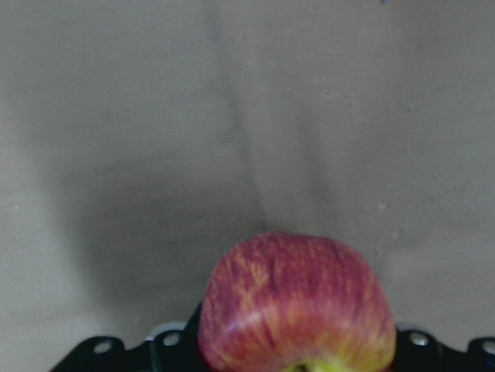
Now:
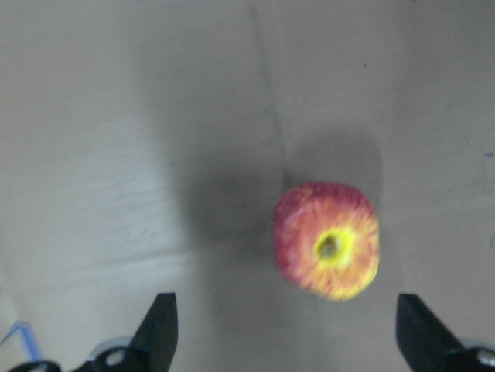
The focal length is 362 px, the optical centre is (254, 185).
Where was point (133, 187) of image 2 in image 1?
[12, 214]
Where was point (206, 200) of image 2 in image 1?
[127, 233]
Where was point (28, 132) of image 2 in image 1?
out of view
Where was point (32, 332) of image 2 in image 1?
out of view
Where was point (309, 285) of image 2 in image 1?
out of view
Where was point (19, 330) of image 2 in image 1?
out of view
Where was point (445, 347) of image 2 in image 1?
on the gripper
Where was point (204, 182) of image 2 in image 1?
[121, 206]
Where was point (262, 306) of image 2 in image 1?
out of view
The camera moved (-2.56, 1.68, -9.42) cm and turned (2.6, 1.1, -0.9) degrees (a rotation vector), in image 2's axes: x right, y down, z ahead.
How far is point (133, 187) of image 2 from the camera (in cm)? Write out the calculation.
Same point in image 1: (12, 214)
Lens distortion: small
Without the rotation = (12, 214) rotated by (-2.6, -1.1, 0.9) degrees = (0, 227)
Disparity in x = 0 − 133 = -133 px
Pixels from centre = 0 − 254 = -254 px
Depth = (focal length × move right − pixels from centre × move ahead) ÷ disparity = (362 × (-2.56) − (-254) × (-9.42)) ÷ (-133) = (-926.72 − 2392.68) ÷ (-133) = -3319.4 ÷ (-133) = 25.0 cm
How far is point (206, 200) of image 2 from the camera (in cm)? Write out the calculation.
Same point in image 1: (127, 233)
Lens distortion: small
Without the rotation = (127, 233) rotated by (-2.6, -1.1, 0.9) degrees = (117, 248)
Disparity in x = 117 − 206 = -89 px
Pixels from centre = 117 − 254 = -137 px
Depth = (focal length × move right − pixels from centre × move ahead) ÷ disparity = (362 × (-2.56) − (-137) × (-9.42)) ÷ (-89) = (-926.72 − 1290.54) ÷ (-89) = -2217.26 ÷ (-89) = 24.9 cm
